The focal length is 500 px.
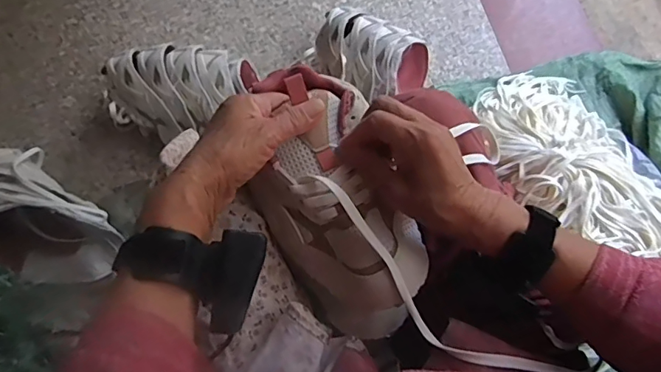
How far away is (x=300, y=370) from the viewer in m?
0.392

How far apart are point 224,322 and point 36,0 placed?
1.017 metres

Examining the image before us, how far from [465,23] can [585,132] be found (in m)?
0.340

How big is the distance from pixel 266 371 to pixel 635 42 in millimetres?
1141

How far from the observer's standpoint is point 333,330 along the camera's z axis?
0.459 metres

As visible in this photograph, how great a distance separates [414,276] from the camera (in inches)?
16.35

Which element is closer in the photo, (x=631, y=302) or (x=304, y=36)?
(x=631, y=302)

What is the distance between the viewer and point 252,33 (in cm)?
104.0

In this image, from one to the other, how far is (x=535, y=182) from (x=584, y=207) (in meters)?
0.085

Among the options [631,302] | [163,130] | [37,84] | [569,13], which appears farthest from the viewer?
[569,13]

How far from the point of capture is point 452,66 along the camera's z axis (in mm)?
1039

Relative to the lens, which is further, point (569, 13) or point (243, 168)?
point (569, 13)

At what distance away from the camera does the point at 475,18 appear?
1077 millimetres

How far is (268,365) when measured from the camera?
0.389 metres

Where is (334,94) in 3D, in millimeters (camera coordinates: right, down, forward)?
(4, -80, 438)

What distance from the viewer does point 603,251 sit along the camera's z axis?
375 millimetres

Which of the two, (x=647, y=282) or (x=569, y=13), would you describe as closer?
(x=647, y=282)

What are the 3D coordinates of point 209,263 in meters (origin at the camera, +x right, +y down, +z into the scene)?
(-0.083, 0.053, 0.343)

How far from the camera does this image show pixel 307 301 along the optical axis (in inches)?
18.66

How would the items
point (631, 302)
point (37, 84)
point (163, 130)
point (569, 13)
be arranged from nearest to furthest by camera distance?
point (631, 302) → point (163, 130) → point (37, 84) → point (569, 13)

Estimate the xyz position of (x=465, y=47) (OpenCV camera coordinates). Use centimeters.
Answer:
(28.4, -29.2, 105.2)

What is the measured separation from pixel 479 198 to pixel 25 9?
1065 millimetres

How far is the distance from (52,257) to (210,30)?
0.532 metres
